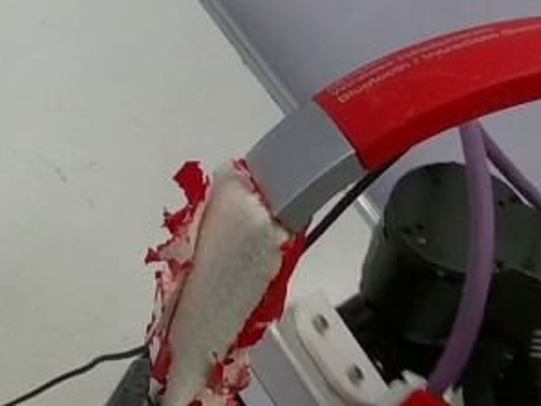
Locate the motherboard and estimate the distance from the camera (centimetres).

This photo doesn't show any motherboard.

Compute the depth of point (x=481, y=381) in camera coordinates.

31.1 centimetres.

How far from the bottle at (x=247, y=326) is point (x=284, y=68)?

I don't see any bottle in this image.

